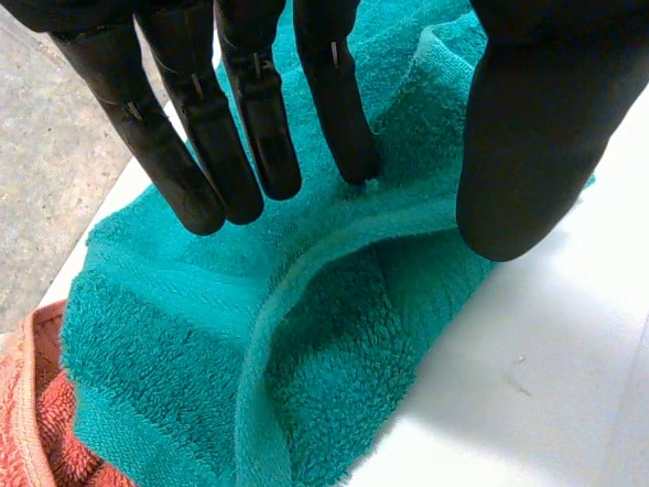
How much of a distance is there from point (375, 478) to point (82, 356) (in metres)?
0.121

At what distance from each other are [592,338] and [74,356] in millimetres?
178

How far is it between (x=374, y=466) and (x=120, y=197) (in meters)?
0.450

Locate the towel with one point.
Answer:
(295,346)

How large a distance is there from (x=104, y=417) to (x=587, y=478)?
0.150 m

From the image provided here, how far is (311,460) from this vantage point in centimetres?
13.2

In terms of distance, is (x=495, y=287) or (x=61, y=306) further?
(x=61, y=306)

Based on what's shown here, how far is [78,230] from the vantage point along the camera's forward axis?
50.9 cm

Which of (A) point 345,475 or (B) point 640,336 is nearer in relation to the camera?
(B) point 640,336

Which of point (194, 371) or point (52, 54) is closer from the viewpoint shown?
point (194, 371)

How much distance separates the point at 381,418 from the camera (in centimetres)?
13.2

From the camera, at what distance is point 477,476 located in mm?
111

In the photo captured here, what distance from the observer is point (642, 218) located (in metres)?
0.120

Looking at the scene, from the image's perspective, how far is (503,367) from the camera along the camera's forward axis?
0.120 m

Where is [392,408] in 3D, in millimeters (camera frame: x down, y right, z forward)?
(51, 21, 132)

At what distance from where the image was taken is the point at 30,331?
0.214 metres

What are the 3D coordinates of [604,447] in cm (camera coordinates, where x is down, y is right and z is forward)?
(4.7, 6.4, 9.8)

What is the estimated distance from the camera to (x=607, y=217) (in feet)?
0.411
